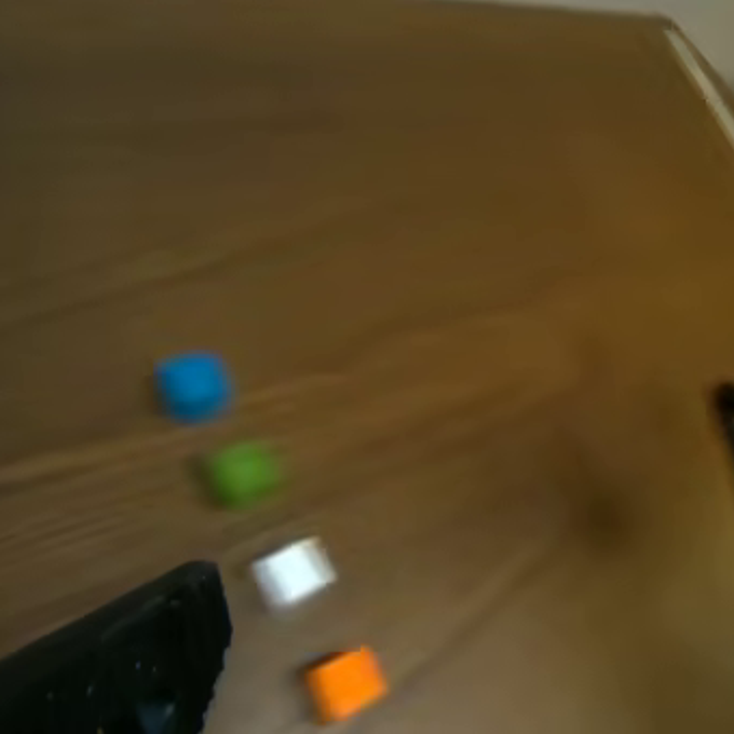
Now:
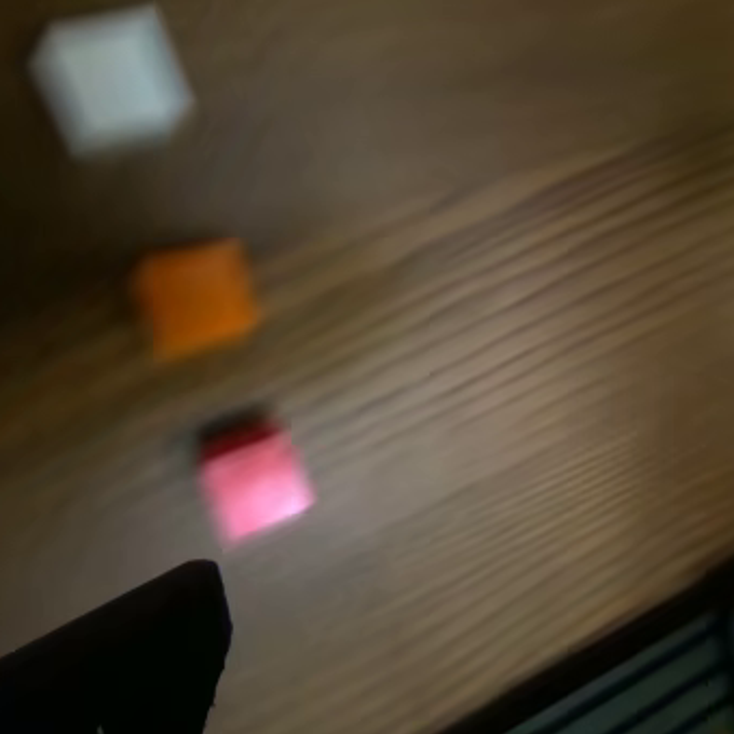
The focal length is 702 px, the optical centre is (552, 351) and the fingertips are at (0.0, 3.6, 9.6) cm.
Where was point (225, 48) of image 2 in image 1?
[345, 542]
